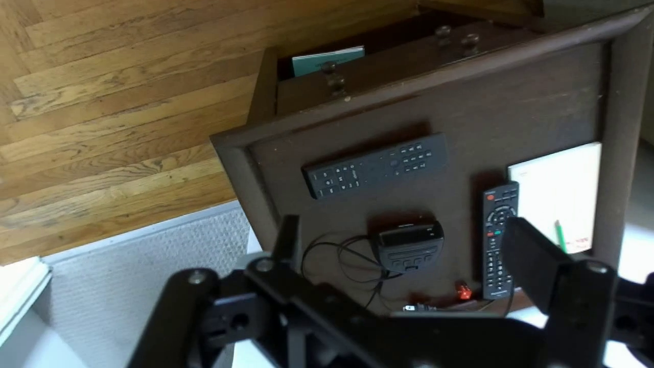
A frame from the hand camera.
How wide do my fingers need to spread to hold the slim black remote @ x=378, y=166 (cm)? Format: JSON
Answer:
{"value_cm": 4.6}
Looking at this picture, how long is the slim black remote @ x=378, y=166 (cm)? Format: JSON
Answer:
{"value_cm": 17.5}
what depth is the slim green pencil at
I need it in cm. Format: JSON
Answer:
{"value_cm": 56.8}
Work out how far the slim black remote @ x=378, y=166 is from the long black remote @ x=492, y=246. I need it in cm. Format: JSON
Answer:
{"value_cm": 22.7}
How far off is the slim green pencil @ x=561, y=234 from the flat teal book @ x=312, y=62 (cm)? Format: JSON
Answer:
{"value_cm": 58.6}
